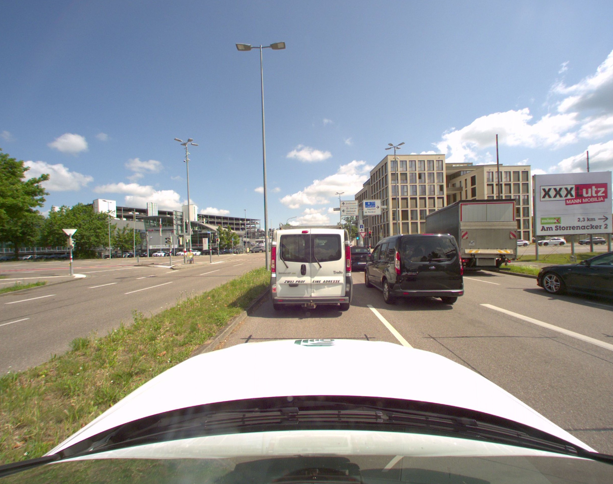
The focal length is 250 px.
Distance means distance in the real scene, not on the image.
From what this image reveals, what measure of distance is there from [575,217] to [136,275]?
3033 cm

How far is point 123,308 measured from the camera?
669 centimetres

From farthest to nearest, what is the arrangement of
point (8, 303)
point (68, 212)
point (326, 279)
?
1. point (68, 212)
2. point (8, 303)
3. point (326, 279)

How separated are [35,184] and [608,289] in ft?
124

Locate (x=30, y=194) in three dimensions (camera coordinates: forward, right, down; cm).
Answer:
(2237, -2445, -419)

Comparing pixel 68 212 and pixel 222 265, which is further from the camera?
pixel 68 212

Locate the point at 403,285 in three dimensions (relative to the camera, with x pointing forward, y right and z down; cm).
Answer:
(577, 230, 101)

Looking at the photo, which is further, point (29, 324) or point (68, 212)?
point (68, 212)

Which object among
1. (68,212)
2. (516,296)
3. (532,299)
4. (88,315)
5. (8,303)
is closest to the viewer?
(88,315)

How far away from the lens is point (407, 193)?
7048cm

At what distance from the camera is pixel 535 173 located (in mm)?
16929

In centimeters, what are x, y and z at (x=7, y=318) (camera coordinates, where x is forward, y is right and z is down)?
(628, -750, 191)

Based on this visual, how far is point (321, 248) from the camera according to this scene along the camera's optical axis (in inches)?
298

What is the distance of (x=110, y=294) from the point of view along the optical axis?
30.8 feet

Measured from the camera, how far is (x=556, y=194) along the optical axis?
16823 mm

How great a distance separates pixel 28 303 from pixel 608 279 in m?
17.1

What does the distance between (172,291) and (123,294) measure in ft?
5.60

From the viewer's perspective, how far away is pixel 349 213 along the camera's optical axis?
2850 cm

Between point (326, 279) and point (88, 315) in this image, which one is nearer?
point (326, 279)

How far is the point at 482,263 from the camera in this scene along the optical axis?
12.2 m

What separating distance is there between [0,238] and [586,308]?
84.1m

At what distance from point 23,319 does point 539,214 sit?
25857mm

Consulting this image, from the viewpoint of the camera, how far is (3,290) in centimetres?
1109
